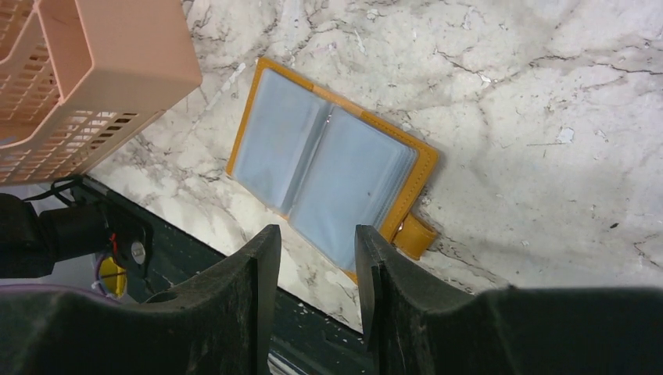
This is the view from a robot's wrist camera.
Compute the distance from the fingertips to the card holder at pixel (335, 168).

84 mm.

